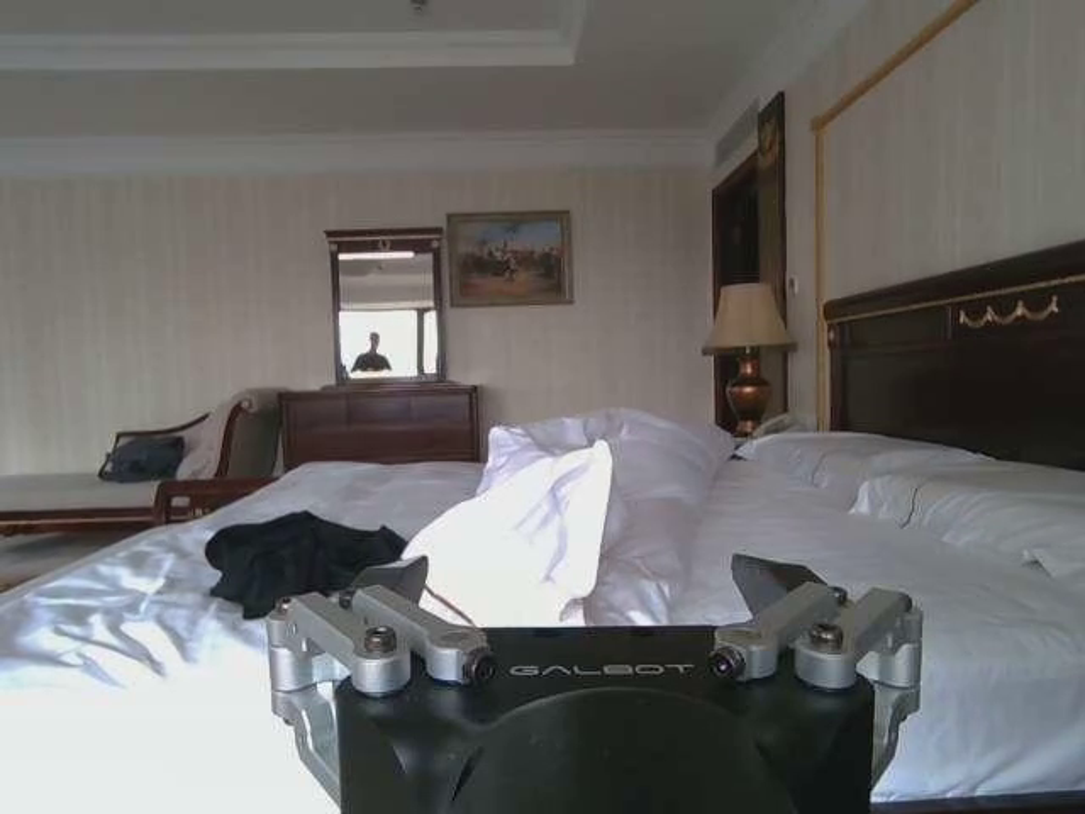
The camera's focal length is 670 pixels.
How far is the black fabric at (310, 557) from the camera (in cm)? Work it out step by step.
Real size: about 30.0 cm
Edges: (221, 576), (402, 538)
Apparent size = sqrt((402 - 221)^2 + (576 - 538)^2) = 185 px
Distance from the camera = focal length * real size / apparent size = 670 * 30.0 / 185 = 108.6 cm
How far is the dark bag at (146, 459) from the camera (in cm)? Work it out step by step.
Real size: about 40.4 cm
Edges: (105, 459), (180, 459)
Apparent size = 180 - 105 = 75 px
Distance from the camera = focal length * real size / apparent size = 670 * 40.4 / 75 = 360.9 cm
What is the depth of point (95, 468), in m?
4.290
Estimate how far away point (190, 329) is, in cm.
427.3
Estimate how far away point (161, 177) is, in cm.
420.8
